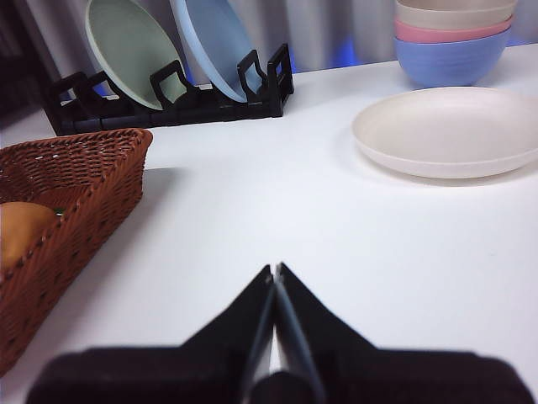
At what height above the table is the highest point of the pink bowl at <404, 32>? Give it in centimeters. around 9.2 centimeters
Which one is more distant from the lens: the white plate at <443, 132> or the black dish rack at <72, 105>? the black dish rack
